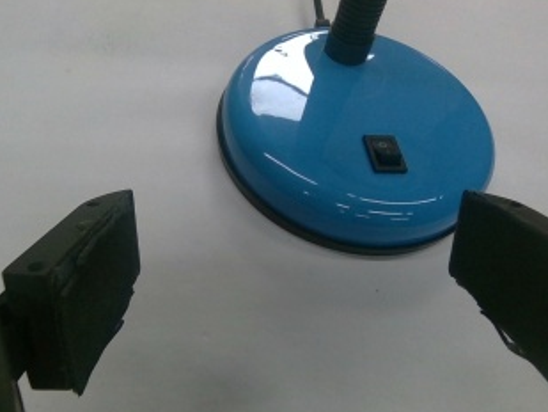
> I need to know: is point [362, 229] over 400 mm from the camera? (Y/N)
N.
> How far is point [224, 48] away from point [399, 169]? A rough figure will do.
Measured in 3D, the distance from point [224, 48] to point [399, 169] is 14 cm.
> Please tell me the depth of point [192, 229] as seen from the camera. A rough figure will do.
The camera is separated from point [192, 229] by 16 cm.
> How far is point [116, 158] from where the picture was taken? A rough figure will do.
Point [116, 158] is at a depth of 18 cm.
